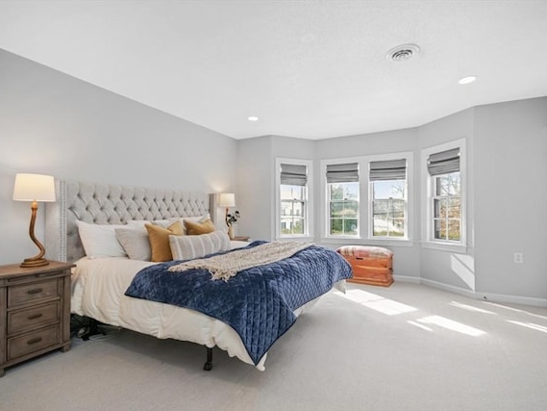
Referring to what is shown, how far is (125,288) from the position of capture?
252 centimetres

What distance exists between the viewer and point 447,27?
88.3 inches

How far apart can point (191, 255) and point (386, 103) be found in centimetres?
310

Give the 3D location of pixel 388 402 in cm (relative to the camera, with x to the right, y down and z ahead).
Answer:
(72, 123, 183)

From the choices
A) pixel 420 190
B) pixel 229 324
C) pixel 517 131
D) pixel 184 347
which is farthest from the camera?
pixel 420 190

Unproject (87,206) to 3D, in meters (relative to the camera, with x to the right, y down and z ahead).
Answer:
(-1.99, 0.01, 3.22)

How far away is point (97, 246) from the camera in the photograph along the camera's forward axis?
3018 mm

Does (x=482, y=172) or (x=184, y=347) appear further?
(x=482, y=172)

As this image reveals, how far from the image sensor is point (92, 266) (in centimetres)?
280

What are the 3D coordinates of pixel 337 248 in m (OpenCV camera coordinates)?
(1.21, 0.81, 5.52)

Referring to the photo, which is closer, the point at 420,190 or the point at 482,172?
the point at 482,172

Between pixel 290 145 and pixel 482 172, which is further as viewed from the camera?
pixel 290 145

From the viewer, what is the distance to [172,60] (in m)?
2.79

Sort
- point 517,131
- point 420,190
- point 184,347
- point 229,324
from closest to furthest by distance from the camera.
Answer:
1. point 229,324
2. point 184,347
3. point 517,131
4. point 420,190

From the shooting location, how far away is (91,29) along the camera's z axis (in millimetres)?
2342

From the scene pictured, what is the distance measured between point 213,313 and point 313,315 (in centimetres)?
176

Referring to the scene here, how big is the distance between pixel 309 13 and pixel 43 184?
8.35 feet

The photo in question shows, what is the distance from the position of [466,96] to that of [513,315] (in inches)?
106

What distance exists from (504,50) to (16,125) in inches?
175

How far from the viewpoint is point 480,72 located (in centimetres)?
301

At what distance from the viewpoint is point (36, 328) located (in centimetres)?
242

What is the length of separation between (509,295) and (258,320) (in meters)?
3.74

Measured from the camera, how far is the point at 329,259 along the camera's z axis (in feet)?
10.7
